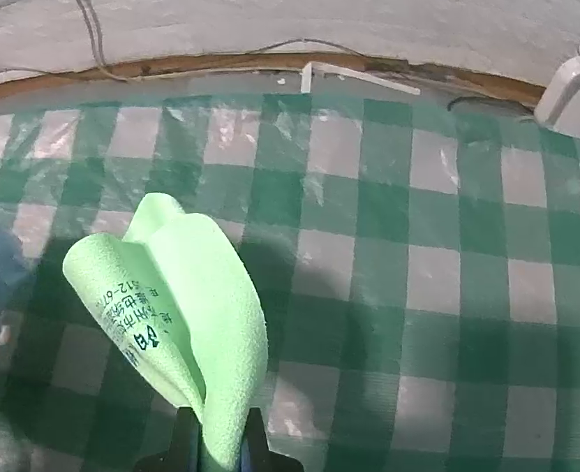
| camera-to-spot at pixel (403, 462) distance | 180mm |
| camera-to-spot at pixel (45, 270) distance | 224mm |
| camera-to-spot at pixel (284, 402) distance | 196mm |
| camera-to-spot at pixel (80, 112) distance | 255mm |
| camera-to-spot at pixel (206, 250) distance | 134mm |
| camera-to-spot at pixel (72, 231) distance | 234mm |
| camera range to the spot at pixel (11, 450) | 175mm |
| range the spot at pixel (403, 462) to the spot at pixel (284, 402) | 66mm |
